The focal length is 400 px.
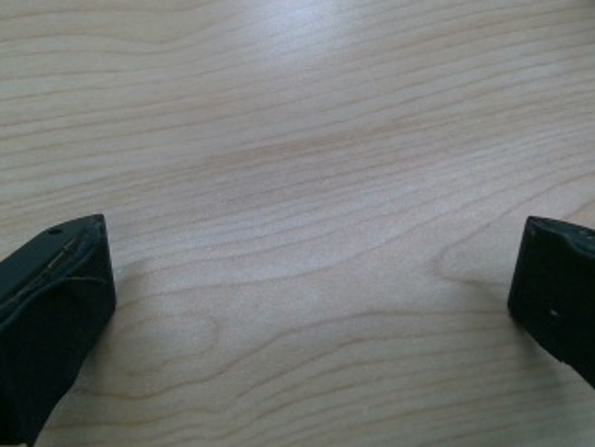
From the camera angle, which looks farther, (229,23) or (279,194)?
(229,23)

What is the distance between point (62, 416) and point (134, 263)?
3.6 cm

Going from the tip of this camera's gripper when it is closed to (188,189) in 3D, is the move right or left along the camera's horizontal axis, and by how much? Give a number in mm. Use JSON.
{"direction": "left", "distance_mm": 31}

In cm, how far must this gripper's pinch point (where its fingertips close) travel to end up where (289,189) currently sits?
1.7

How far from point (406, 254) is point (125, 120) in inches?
3.39

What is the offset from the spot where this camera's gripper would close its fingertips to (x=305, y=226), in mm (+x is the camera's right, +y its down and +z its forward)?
(0, -6, -10)

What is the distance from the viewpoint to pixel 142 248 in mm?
98

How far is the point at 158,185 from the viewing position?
10.5 centimetres

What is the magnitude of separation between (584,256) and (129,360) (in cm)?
8.9

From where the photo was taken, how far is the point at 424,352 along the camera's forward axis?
0.09m

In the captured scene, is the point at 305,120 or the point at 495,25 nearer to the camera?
the point at 305,120

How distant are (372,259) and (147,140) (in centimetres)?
6.9

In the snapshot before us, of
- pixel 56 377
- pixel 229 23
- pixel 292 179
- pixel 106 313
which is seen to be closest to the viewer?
pixel 56 377

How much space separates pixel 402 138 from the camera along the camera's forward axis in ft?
0.38

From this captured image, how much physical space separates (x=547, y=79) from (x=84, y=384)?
15.3 cm

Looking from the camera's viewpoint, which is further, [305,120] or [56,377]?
[305,120]

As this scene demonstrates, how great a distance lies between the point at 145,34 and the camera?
12.7 centimetres

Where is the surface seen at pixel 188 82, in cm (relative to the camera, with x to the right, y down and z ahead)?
(-3.3, -4.3, 12.0)

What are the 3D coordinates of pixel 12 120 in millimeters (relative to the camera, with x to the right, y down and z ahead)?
(-83, -30, 111)

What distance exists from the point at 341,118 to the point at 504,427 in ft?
0.28

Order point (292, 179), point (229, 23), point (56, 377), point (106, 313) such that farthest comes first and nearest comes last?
point (229, 23) → point (292, 179) → point (106, 313) → point (56, 377)

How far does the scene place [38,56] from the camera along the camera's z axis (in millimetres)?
121

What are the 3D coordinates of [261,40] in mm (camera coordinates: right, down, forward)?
(-12, -59, 129)

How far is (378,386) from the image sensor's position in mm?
89

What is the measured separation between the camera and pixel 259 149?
0.11m

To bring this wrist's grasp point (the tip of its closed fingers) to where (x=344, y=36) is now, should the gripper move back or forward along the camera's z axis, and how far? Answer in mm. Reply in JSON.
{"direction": "forward", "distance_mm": 18}

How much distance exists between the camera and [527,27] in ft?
0.45
